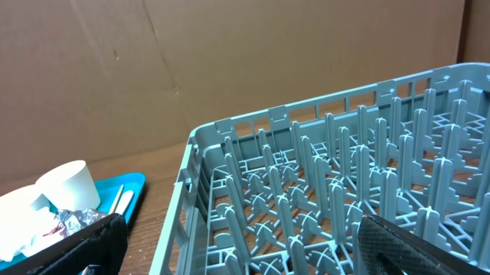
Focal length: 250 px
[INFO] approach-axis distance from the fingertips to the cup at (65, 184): 24.7 centimeters
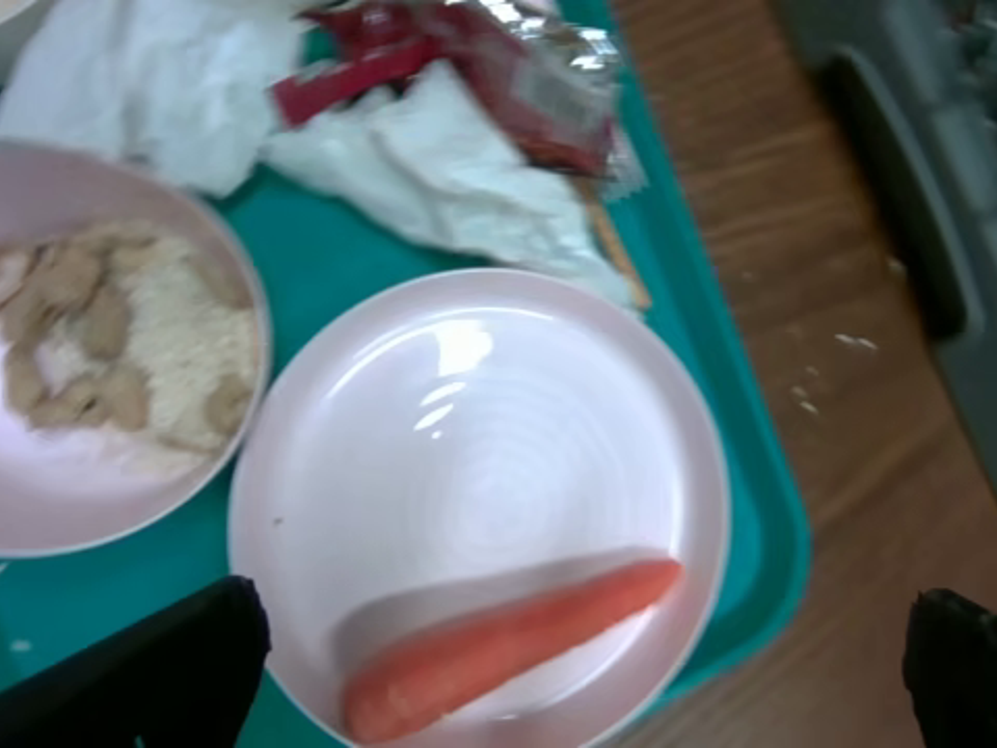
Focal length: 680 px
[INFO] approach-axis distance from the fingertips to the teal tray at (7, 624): 9.1 centimeters
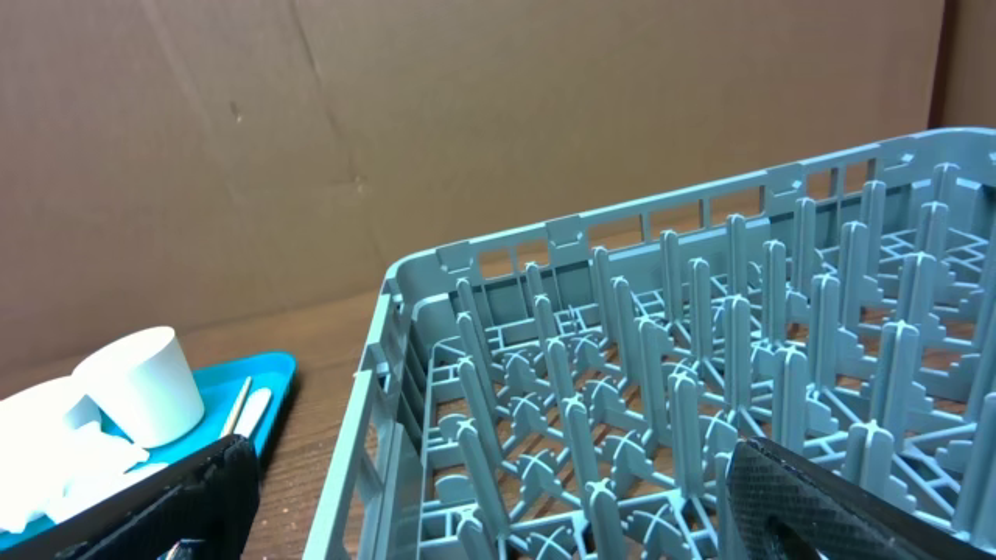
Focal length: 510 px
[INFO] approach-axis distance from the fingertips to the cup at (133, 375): 24.8 centimeters
